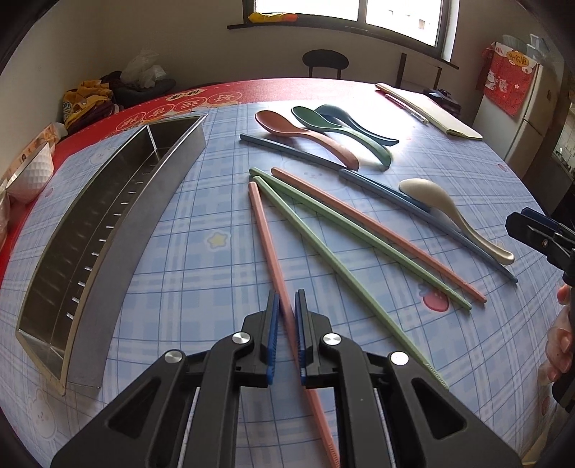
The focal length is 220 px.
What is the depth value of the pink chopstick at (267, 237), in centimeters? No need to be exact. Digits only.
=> 15
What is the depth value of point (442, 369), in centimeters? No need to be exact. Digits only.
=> 10
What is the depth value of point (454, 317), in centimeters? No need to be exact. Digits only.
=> 12
